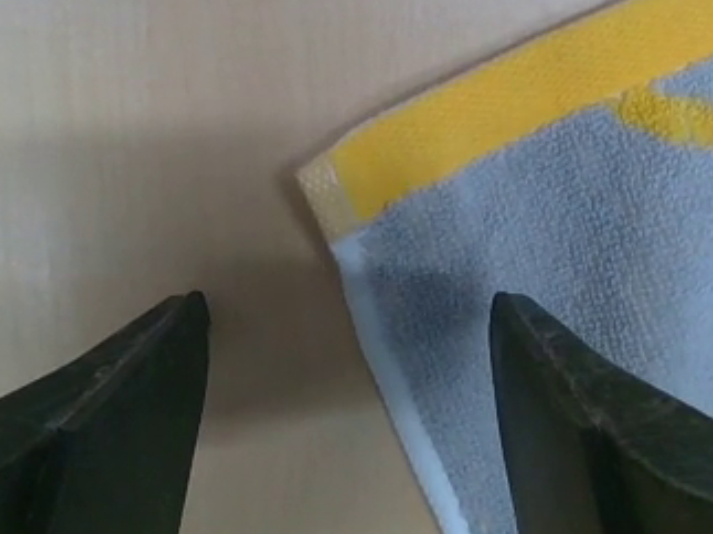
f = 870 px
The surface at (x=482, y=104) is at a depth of 0.144 m.
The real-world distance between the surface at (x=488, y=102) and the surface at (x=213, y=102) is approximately 0.046 m.
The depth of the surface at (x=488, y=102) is 0.144 m.
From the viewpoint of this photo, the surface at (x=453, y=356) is 0.160 m away.
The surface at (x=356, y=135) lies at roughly 0.144 m from the camera.
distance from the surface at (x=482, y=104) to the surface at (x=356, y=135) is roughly 0.022 m
